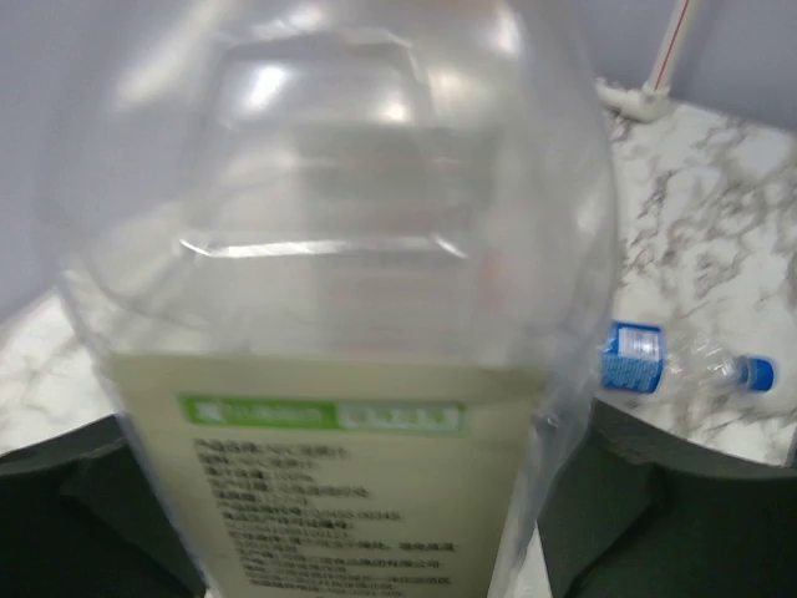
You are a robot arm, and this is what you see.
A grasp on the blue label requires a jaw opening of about 5.0 cm.
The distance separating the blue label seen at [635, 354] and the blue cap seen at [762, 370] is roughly 10.9 cm.
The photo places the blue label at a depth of 40.8 cm.
